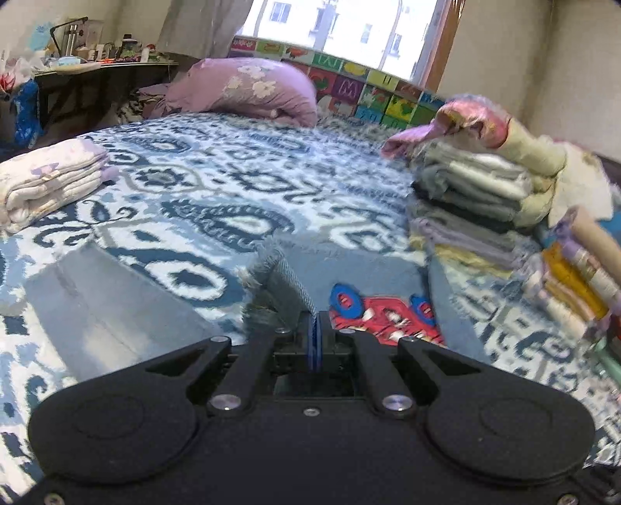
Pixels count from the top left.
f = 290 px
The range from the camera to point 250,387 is 65 millimetres.
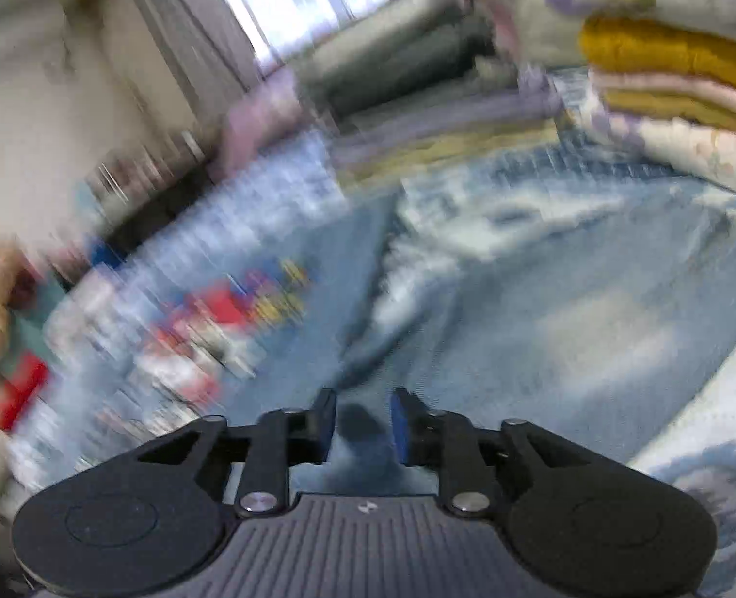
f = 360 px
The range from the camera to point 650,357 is 102 millimetres.
